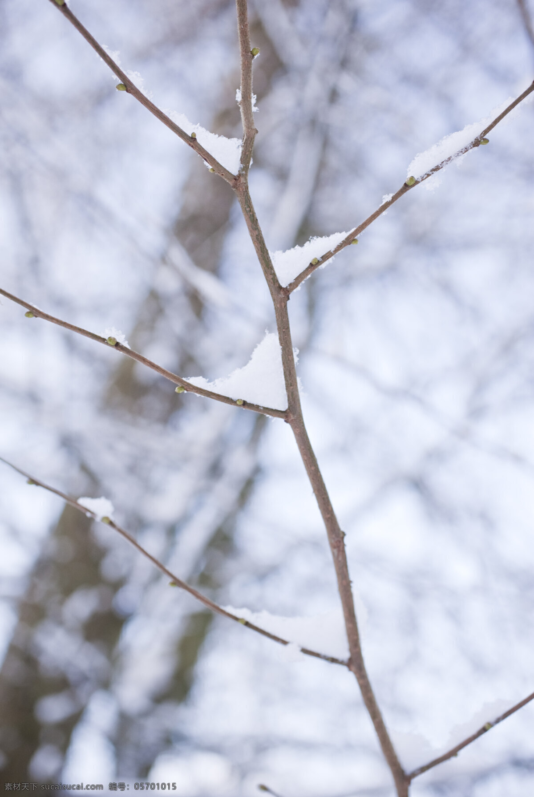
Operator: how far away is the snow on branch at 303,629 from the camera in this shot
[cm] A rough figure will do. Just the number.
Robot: 23
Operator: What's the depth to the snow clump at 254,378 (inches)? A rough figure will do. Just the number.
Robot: 8
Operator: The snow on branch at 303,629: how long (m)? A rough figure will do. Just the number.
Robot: 0.06
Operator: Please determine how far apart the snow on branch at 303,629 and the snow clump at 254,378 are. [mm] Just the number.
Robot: 122
